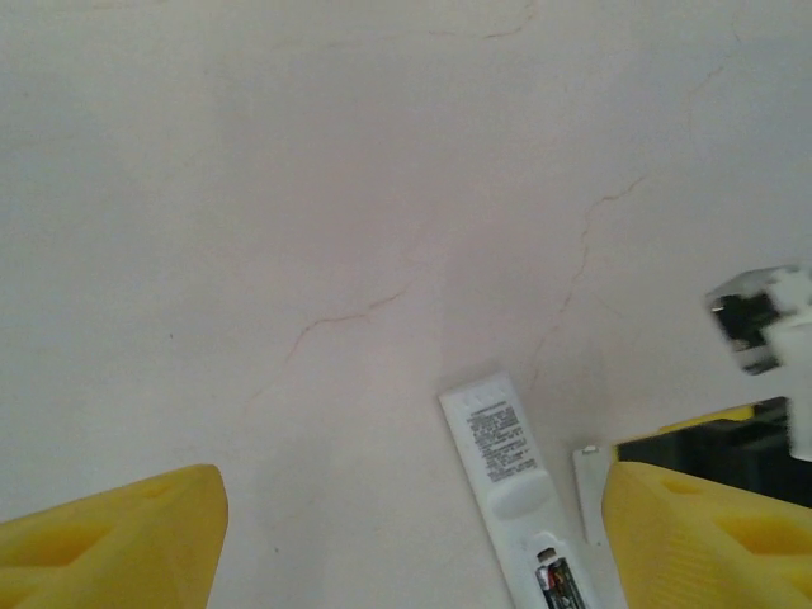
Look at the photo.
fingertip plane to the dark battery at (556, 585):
12cm.
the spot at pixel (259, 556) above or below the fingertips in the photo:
Below.
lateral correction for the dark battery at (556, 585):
8cm to the right.
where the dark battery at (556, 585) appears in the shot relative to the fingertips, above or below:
Below.
